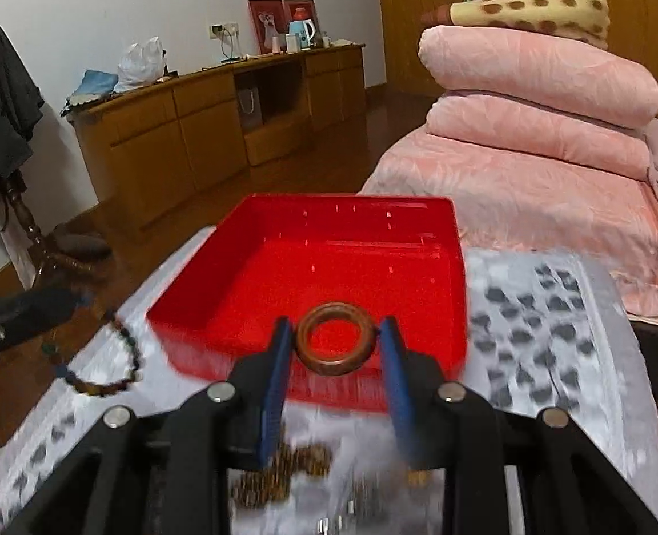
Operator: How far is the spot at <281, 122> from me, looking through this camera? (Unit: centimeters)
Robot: Maybe 202.7 cm.
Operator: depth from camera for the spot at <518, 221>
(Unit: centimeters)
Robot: 63.1 cm or so.
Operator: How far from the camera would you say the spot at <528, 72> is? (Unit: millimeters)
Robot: That's 618 mm.
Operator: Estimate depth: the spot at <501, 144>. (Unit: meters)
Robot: About 0.767 m.
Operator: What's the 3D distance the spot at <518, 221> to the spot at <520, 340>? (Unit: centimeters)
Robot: Around 44.0 cm.
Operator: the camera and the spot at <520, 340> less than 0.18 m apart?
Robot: no
